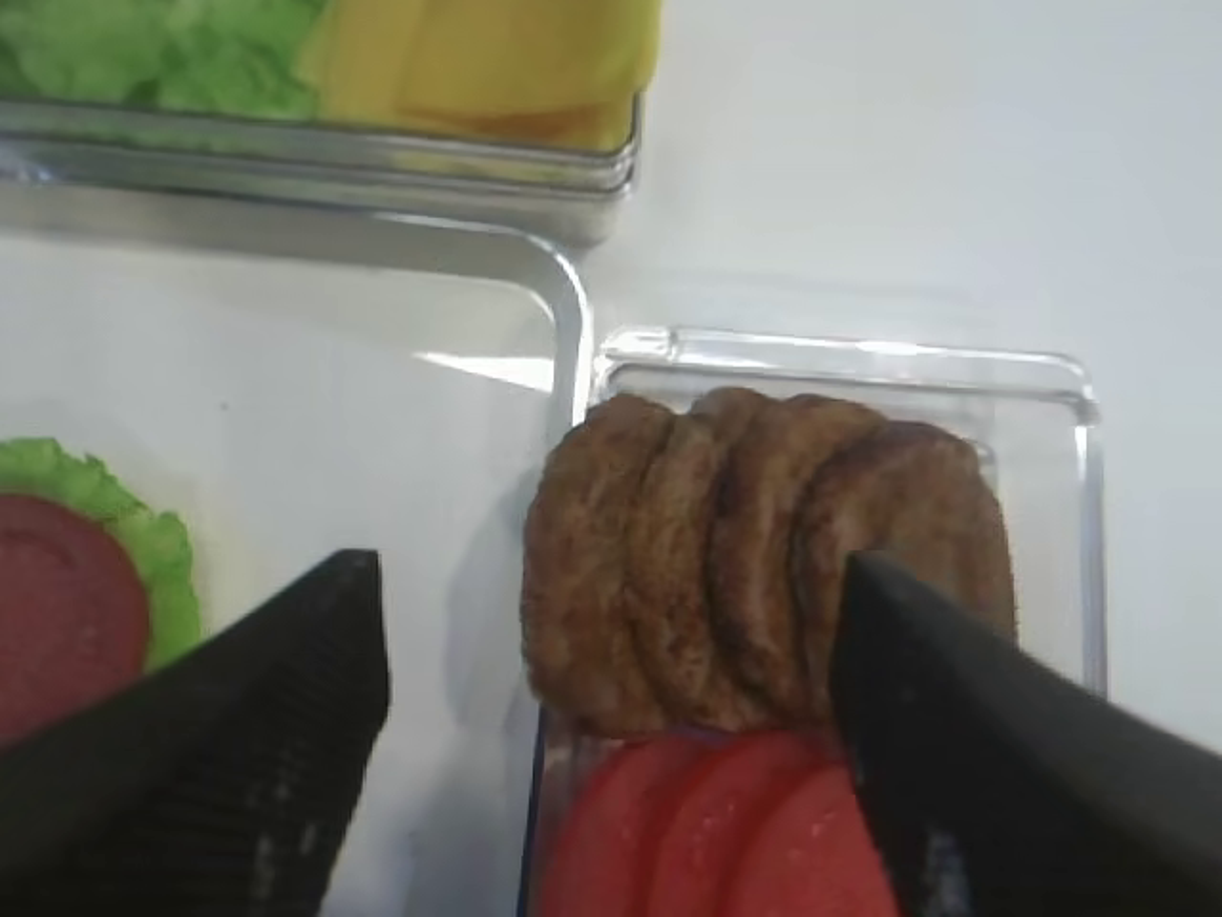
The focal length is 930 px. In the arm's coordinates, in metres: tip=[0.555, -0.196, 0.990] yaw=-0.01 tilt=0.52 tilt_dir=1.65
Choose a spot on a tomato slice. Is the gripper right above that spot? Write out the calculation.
Tomato slice: pixel (808, 860)
Where the gripper would land: (630, 594)
Offset right in the image ≈ 0.045 m
Offset up in the image ≈ -0.068 m
Image right, in the arm's axes = (cos(yaw), sin(yaw)) = (cos(-0.01), sin(-0.01)) = (1.000, -0.010)
Image up, in the arm's axes = (-sin(yaw), cos(yaw)) = (0.010, 1.000)
Move = offset right × image right + offset up × image up = 0.045 × (1.000, -0.010) + (-0.068) × (0.010, 1.000) = (0.044, -0.068) m
New position = tip + move = (0.555, -0.196) + (0.044, -0.068) = (0.599, -0.264) m
Length of the move = √(0.044² + (-0.068)²) = 0.081 m
Lined up (within 0.02 m)? 0.081 ≥ 0.02, so no
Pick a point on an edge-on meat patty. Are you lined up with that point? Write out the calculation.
Edge-on meat patty: pixel (579, 654)
Where the gripper would land: (630, 594)
Offset right in the image ≈ -0.011 m
Offset up in the image ≈ -0.013 m
Image right, in the arm's axes = (cos(yaw), sin(yaw)) = (cos(-0.01), sin(-0.01)) = (1.000, -0.010)
Image up, in the arm's axes = (-sin(yaw), cos(yaw)) = (0.010, 1.000)
Move = offset right × image right + offset up × image up = -0.011 × (1.000, -0.010) + (-0.013) × (0.010, 1.000) = (-0.011, -0.013) m
New position = tip + move = (0.555, -0.196) + (-0.011, -0.013) = (0.544, -0.209) m
Length of the move = √((-0.011)² + (-0.013)²) = 0.017 m
Lined up (within 0.02 m)? 0.017 < 0.02, so yes
